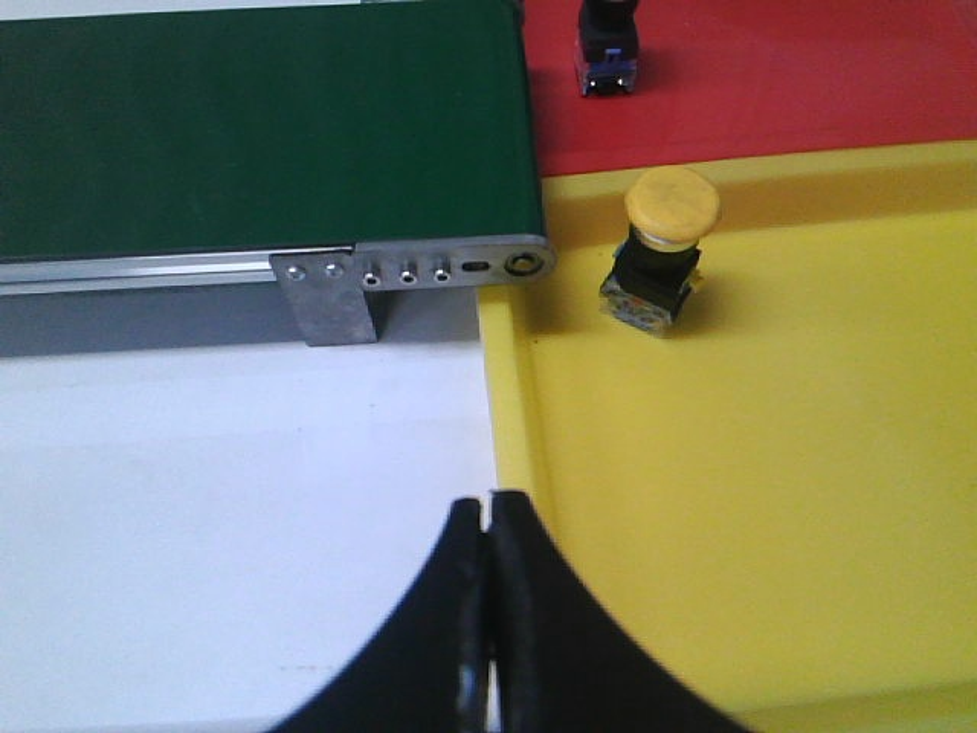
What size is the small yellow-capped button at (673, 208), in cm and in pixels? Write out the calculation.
True span ≈ 3.5 cm
Opposite edges: (645, 173), (698, 239)
Span in pixels = √((698 − 645)² + (239 − 173)²) = 85 px
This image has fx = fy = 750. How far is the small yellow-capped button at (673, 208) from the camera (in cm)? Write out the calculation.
Distance = focal length × true span / span in pixels = 750 × 3.5 / 85 = 30.9 cm
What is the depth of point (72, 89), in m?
0.345
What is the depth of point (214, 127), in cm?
33.2
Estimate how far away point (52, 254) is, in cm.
29.8
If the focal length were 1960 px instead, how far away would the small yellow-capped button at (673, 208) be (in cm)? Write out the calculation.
Distance = focal length × true span / span in pixels = 1960 × 3.5 / 85 = 80.7 cm
